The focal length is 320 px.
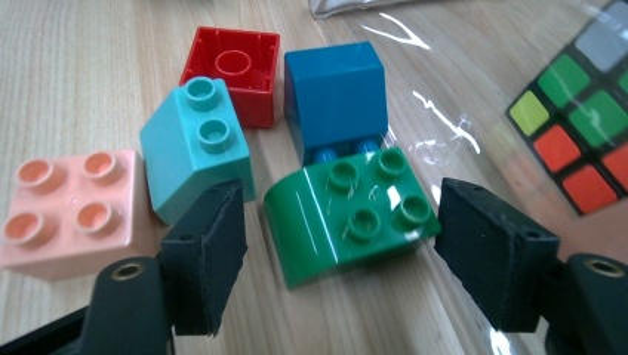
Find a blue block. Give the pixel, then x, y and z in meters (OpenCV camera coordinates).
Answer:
(335, 95), at (0.007, -0.027, 0.106)

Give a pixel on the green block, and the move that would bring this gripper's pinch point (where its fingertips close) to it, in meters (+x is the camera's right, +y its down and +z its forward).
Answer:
(348, 215), offset (0.001, 0.004, -0.019)

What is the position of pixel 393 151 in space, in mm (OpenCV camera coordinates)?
(25, -8, 101)

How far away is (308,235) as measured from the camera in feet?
0.305

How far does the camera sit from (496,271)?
0.066m

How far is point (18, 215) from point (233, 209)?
57 mm

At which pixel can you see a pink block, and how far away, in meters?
(67, 212), 0.088 meters

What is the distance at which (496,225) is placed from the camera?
0.215 feet

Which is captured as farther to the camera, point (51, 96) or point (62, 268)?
point (51, 96)

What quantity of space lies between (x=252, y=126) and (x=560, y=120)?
0.386ft

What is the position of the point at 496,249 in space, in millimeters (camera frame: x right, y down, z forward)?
(38, 15, 66)

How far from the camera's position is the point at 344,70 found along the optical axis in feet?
0.346

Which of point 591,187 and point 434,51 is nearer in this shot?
point 591,187

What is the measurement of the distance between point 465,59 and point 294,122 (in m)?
0.101

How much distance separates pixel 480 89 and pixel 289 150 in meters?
0.096

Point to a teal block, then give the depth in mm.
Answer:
(194, 148), 91 mm

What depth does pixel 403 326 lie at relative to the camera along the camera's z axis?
10.0 centimetres

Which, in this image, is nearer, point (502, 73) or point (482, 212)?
point (482, 212)

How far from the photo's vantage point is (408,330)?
0.099 meters

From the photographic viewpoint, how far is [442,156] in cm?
13.1

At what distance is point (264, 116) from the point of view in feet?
0.406
